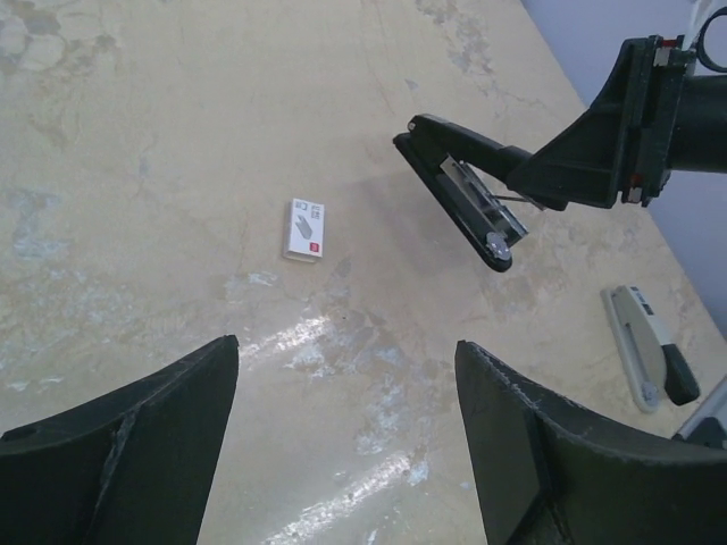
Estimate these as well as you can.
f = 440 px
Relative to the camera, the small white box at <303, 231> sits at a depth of 39.0cm.
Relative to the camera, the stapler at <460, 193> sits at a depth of 37.9cm.
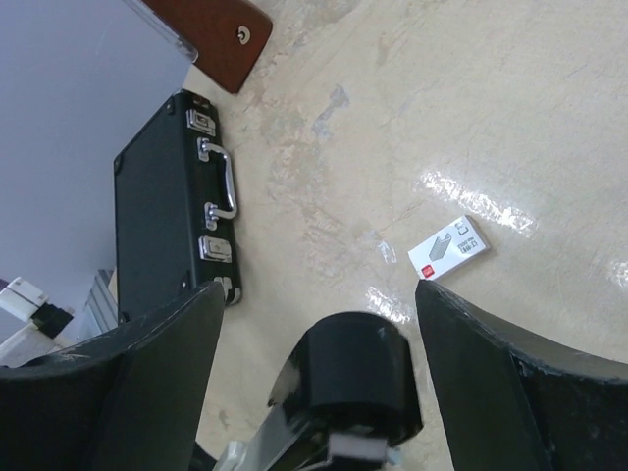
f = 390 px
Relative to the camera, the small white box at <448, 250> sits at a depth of 28.8cm.
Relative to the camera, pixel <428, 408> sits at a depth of 29.7cm.
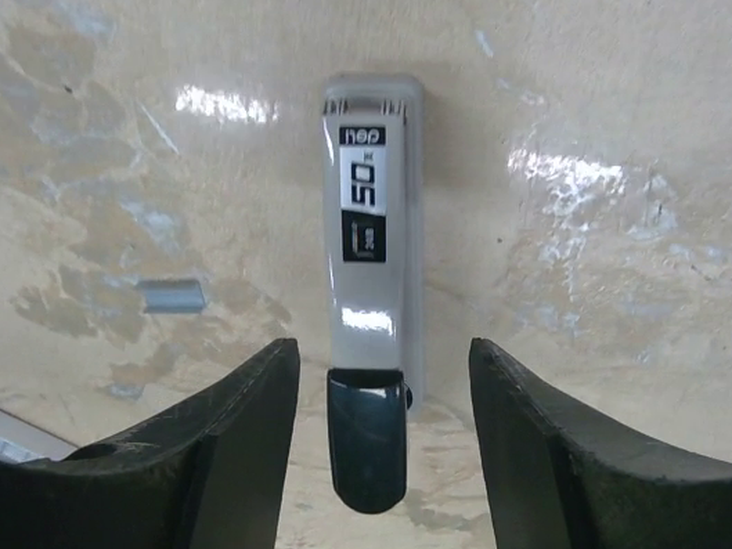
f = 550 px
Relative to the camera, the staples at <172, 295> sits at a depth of 23.4cm.
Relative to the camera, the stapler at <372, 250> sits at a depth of 16.1cm.
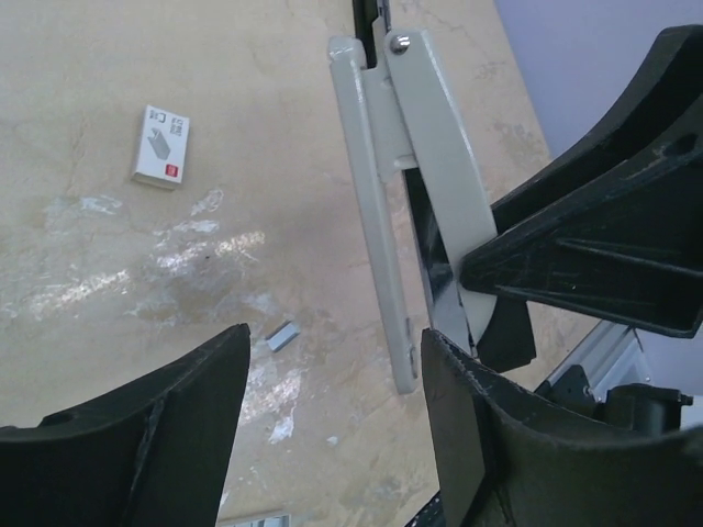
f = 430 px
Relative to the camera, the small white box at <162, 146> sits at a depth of 30.4cm.
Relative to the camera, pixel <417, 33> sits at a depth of 13.7cm.
